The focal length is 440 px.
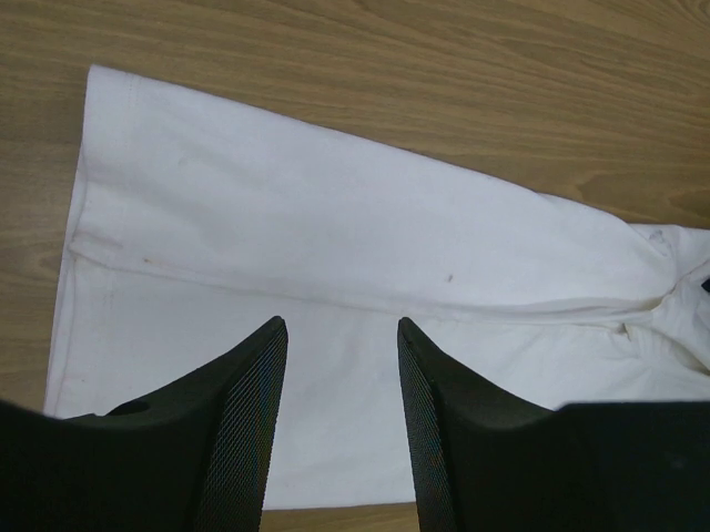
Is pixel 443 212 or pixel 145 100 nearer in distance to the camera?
pixel 145 100

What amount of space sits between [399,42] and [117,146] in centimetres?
18.3

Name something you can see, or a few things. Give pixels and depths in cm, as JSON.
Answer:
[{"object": "white t-shirt", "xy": [334, 222], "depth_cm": 27.2}]

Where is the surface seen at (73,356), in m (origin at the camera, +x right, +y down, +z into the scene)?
(-0.151, 0.045, 0.229)

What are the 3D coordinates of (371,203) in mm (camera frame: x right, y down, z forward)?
(8, -44, 279)

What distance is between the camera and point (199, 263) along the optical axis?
0.809ft

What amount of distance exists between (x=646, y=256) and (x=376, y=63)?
10.37 inches

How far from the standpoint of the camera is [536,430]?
0.039m

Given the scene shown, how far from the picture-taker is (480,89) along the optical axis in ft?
0.997

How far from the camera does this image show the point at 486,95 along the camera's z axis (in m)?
0.306

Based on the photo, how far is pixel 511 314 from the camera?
32.4 centimetres

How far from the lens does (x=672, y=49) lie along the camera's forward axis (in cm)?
36.8

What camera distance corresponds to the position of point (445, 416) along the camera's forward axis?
7.0 cm

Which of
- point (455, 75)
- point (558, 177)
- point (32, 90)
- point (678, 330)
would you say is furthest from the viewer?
point (678, 330)

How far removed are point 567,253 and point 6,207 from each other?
35.8 centimetres

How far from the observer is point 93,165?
0.223 m
